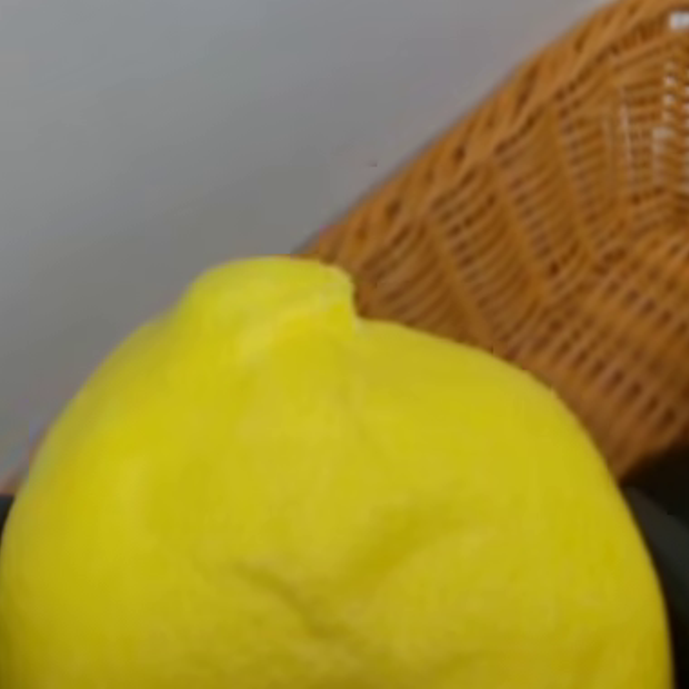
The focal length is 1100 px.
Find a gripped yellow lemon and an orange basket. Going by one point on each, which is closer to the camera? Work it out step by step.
Gripped yellow lemon: at (291, 494), depth ~ 7.8 cm
Orange basket: at (613, 227), depth ~ 30.0 cm
Depths: 7.8 < 30.0
Closer to the camera: gripped yellow lemon
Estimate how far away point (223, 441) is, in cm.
8.2
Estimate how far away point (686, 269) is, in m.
0.29
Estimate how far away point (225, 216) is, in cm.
23.0
